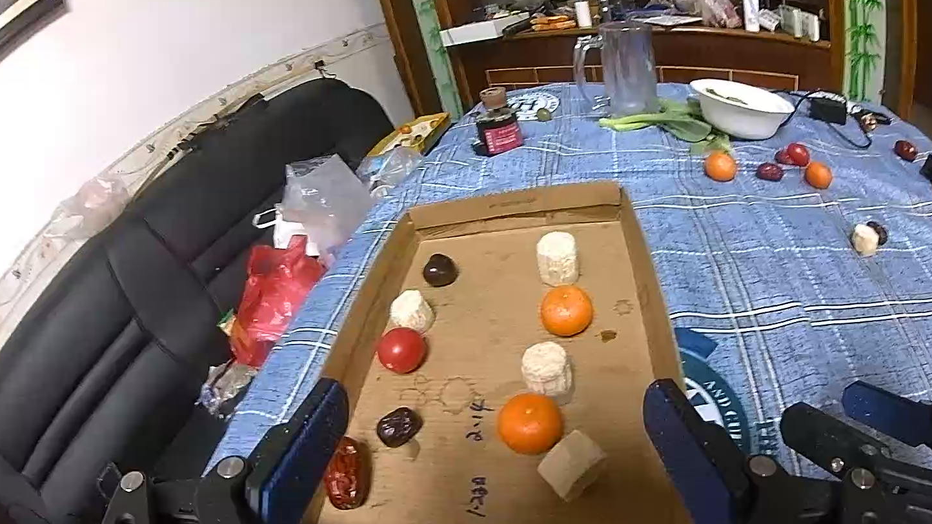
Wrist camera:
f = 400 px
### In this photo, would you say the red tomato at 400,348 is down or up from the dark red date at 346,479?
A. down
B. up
B. up

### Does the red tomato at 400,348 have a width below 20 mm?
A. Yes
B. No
B. No

